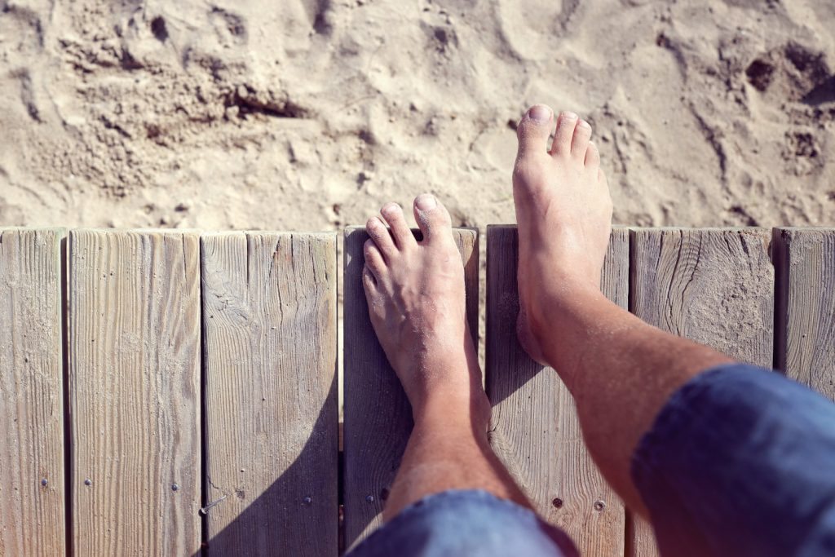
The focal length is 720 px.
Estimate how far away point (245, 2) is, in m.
0.93
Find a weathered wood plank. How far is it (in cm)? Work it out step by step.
Location: (378, 392)
Endpoints: (348, 545), (456, 230)
Apparent size = √((456 − 348)² + (545 − 230)²) = 333 px
True size ≈ 33.0 cm
Depth = focal length × true size ÷ apparent size = 720 × 33.0 ÷ 333 = 71.4 cm
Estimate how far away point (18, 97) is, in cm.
92.4
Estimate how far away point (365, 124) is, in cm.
92.6
